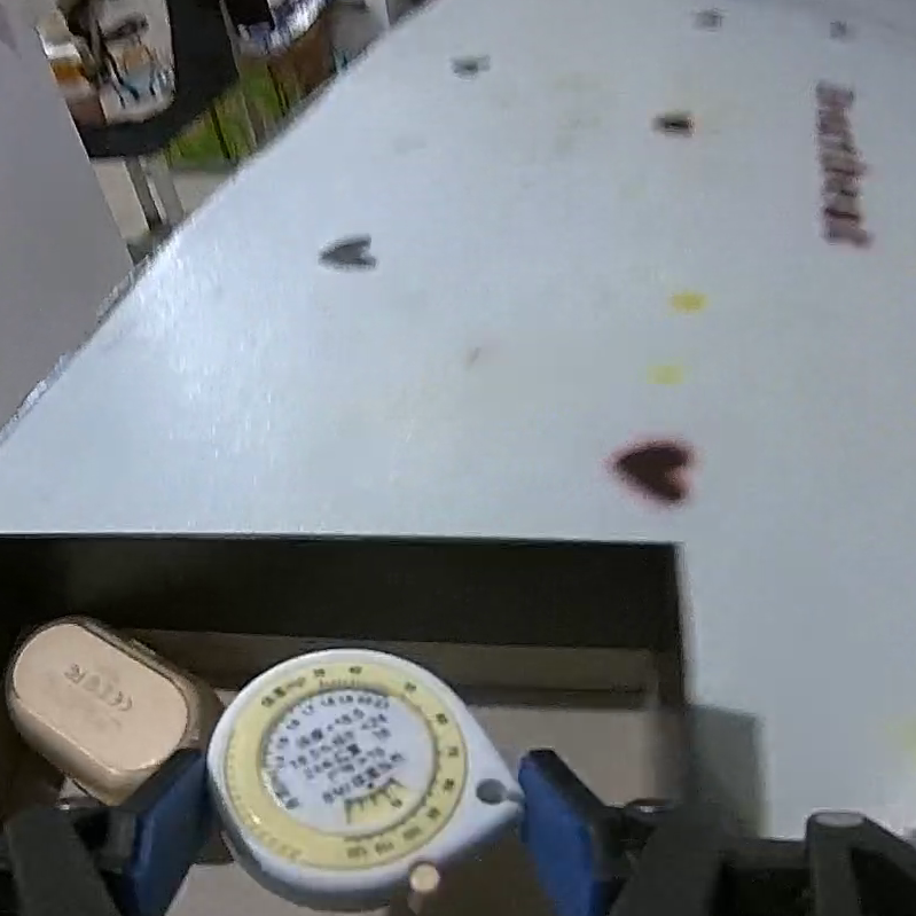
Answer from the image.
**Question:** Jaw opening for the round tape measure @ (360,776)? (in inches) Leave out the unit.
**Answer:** 1.7

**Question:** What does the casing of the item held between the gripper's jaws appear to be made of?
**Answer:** It appears to be made of hard plastic.

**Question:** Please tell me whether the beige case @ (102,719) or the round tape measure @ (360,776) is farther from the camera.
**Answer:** beige case

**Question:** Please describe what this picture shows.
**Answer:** A gripper with blue pads holds a white and yellow round device with a printed dial over an open compartment containing a beige rounded case, beside a pale surface decorated with hearts.

